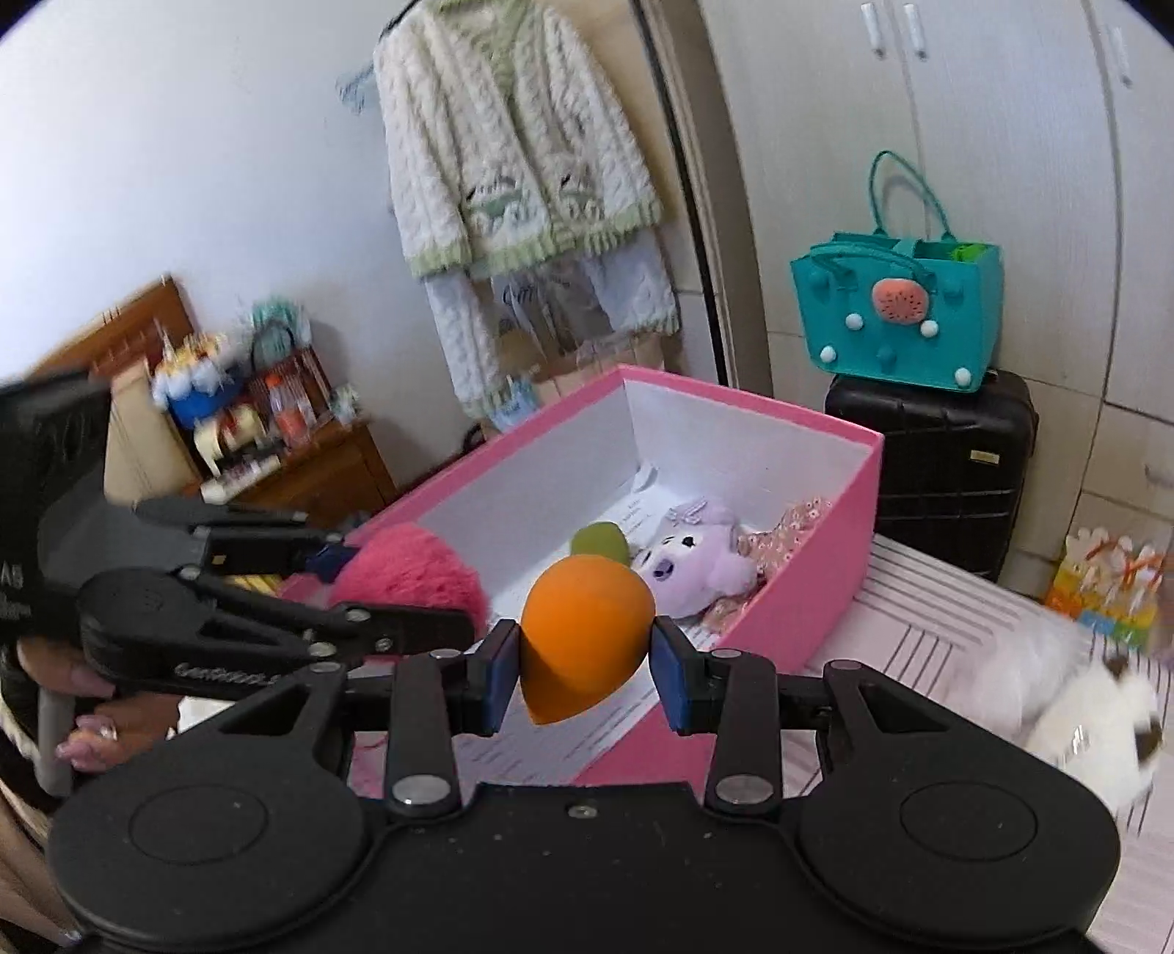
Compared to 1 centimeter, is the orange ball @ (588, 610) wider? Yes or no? Yes
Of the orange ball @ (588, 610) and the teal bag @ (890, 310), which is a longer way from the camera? The teal bag
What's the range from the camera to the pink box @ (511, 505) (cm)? About 37.0 centimeters
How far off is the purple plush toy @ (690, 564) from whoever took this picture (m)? About 0.309 meters
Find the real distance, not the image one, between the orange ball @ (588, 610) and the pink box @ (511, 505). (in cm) About 24.2 centimeters
